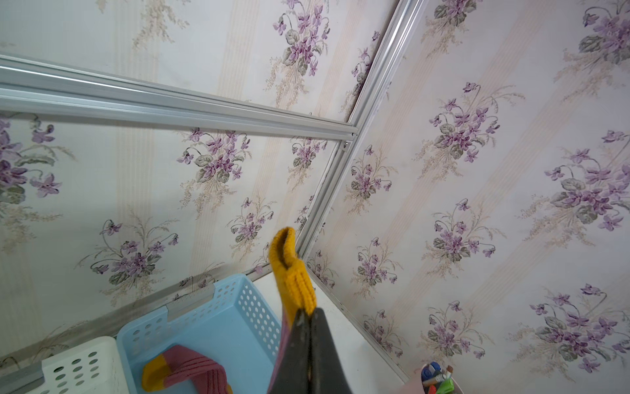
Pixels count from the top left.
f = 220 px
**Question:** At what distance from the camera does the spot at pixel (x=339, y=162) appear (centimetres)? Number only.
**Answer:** 59.2

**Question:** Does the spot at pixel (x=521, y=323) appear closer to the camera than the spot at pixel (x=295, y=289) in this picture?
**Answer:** Nope

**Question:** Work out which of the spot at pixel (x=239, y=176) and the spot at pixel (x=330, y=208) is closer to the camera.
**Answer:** spot at pixel (x=239, y=176)

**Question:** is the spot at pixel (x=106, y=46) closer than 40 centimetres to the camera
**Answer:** Yep

